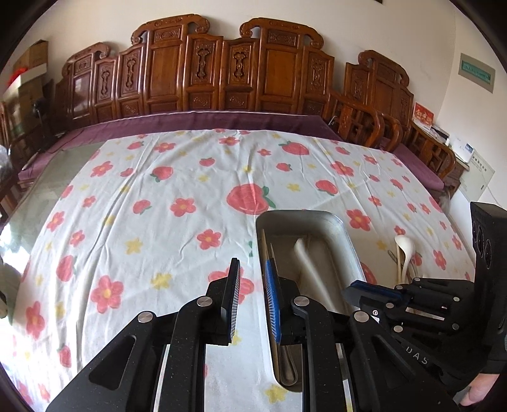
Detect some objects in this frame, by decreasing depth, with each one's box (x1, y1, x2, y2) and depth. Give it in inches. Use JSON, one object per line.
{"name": "purple seat cushion", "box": [18, 111, 341, 181], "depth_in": 37.9}
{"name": "floral tablecloth", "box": [0, 129, 474, 411], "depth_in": 11.0}
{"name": "metal tray", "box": [256, 210, 365, 392], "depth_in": 11.0}
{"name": "white spoon", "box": [395, 235, 415, 284], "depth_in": 10.8}

